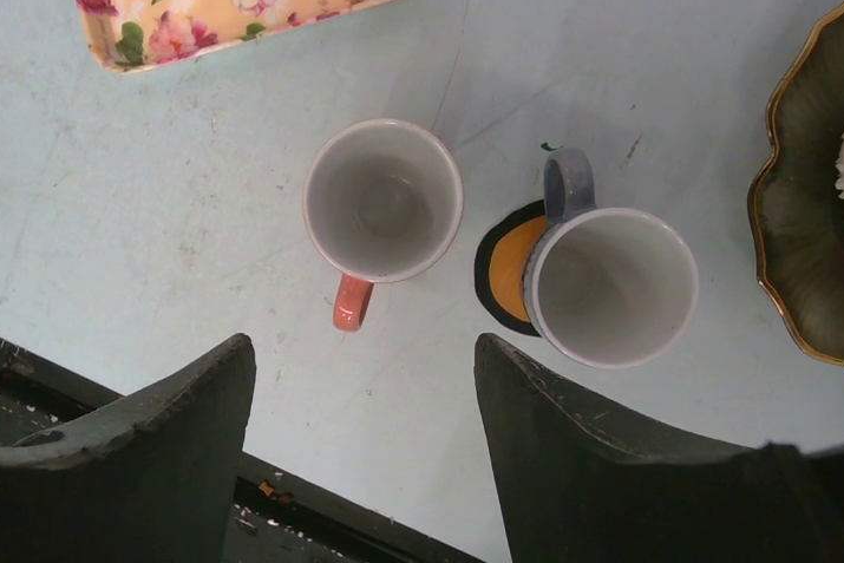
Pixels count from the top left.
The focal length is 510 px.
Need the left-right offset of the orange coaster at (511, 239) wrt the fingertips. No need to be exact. The lateral offset of the orange coaster from the gripper fingertips is 89mm right.
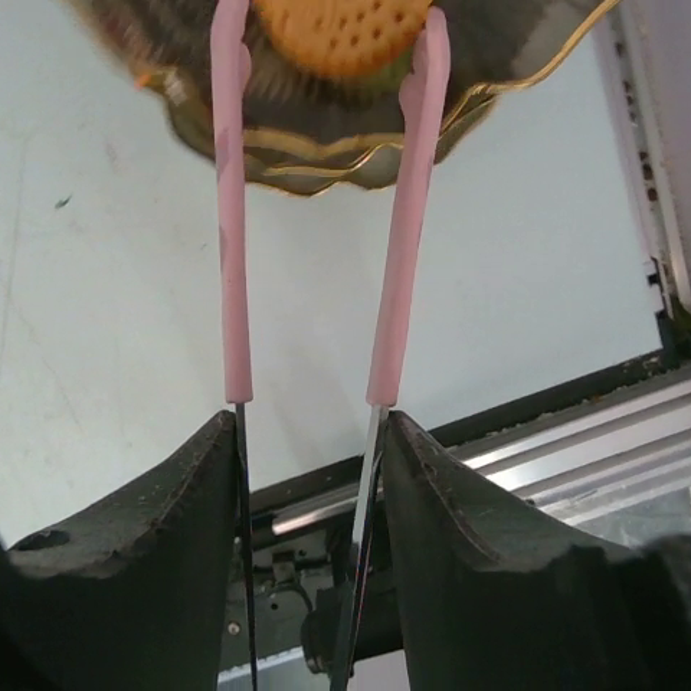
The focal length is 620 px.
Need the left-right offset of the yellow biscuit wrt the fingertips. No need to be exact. The lateral offset of the yellow biscuit from the gripper fingertips is 9mm right.
